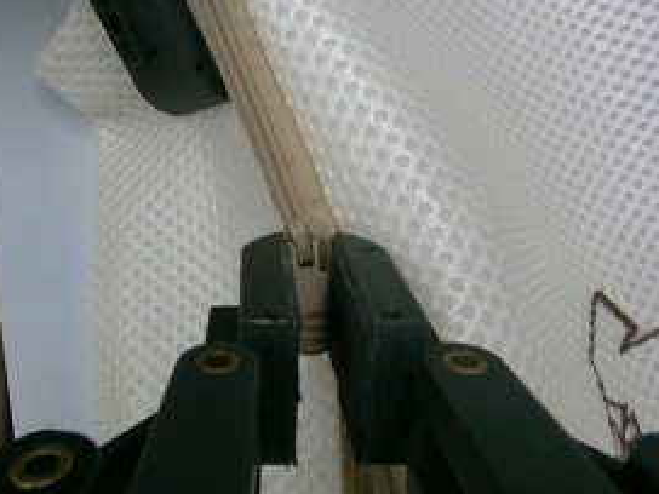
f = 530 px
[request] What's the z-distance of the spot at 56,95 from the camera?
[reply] About 15.6 cm.
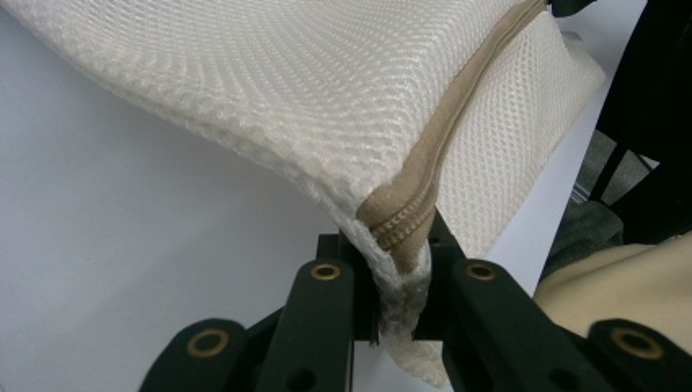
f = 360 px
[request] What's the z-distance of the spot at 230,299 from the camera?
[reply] About 11.3 cm.
